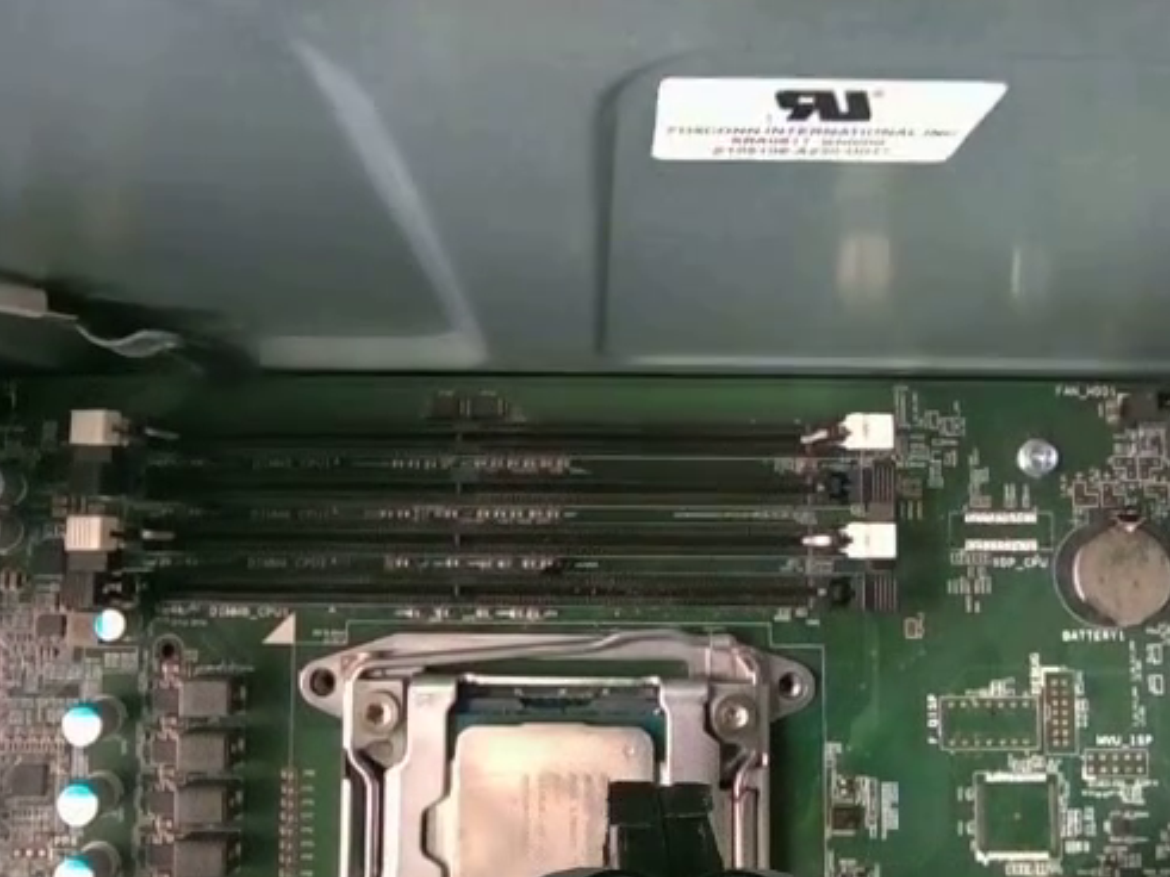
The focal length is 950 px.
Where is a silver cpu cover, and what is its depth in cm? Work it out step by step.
Position in the image: (477, 766)
Edge pixels: (343, 779), (769, 761)
Apparent span = √((769 − 343)² + (779 − 761)²) = 426 px
Physical span ≈ 8.3 cm
Distance = focal length × physical span / apparent span = 950 × 8.3 / 426 = 18.5 cm
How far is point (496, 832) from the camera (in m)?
0.18
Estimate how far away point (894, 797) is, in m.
0.19
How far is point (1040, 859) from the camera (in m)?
0.19
